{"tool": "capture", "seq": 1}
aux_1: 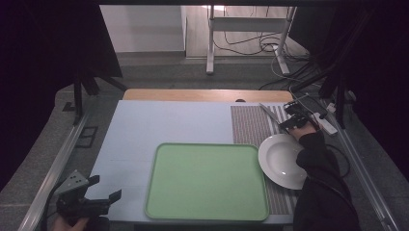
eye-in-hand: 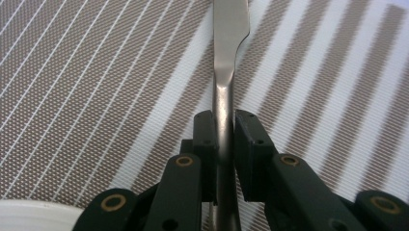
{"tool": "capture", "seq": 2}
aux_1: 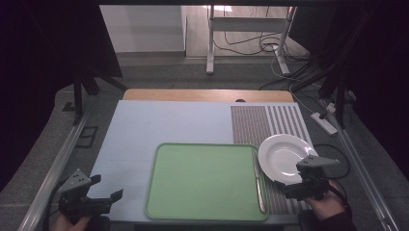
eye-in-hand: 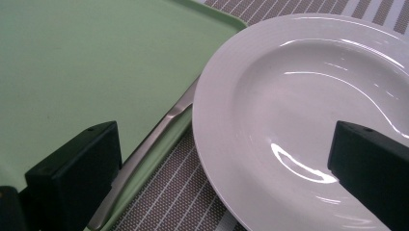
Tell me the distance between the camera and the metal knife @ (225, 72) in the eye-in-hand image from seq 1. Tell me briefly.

100mm, roughly.

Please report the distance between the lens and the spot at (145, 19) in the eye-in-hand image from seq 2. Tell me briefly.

Roughly 265mm from the viewpoint.

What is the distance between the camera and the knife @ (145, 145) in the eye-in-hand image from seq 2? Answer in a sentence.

The depth is 191mm.

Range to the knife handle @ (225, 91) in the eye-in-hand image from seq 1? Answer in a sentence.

The camera is 98mm from the knife handle @ (225, 91) in the eye-in-hand image from seq 1.

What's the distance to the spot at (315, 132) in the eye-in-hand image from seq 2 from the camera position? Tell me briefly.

Close to 181mm.

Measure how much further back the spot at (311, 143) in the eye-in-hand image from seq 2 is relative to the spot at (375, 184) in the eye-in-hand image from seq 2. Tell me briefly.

Looks like 108mm.

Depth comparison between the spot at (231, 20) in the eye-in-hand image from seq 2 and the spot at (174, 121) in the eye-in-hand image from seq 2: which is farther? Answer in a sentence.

The spot at (231, 20) in the eye-in-hand image from seq 2 lies farther out.

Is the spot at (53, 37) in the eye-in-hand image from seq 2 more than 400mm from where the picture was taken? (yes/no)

No

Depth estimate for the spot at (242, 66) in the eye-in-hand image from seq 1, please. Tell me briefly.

Somewhere near 128mm.

